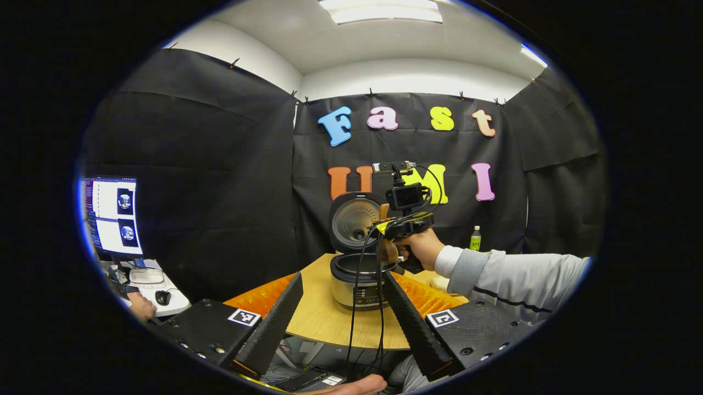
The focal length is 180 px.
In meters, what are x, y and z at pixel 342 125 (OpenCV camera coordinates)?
(-0.060, -0.626, 1.174)

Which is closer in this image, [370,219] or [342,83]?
[370,219]

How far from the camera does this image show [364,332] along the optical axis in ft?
1.05

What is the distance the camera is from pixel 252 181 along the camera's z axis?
0.92 metres

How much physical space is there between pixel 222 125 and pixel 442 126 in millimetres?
1420

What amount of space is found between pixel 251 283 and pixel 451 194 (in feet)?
4.66

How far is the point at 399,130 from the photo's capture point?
1.10 metres

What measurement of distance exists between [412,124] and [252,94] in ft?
3.72

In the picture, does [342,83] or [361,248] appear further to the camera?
[342,83]

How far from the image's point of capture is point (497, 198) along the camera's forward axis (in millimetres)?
855

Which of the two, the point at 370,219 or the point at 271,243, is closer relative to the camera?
the point at 370,219

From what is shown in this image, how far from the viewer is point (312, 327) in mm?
336

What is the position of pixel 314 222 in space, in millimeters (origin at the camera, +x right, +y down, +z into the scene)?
(-242, 169, 1162)

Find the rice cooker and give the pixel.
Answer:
(360, 276)

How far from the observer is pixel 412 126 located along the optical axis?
42.33 inches

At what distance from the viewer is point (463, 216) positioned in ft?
3.15

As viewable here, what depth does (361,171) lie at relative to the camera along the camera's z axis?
44.46 inches

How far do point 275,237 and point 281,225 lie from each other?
0.10m
